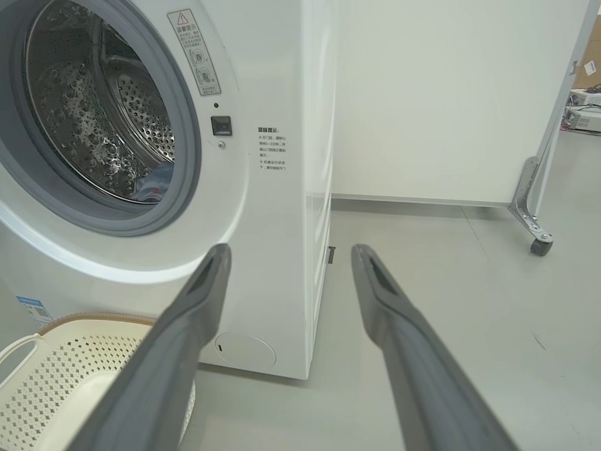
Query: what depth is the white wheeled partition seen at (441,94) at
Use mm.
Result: About 900 mm.
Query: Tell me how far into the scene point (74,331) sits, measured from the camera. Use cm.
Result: About 50 cm.
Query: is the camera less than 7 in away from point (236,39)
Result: No.
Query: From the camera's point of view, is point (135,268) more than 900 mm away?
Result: No.
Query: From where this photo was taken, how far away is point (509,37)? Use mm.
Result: About 813 mm.
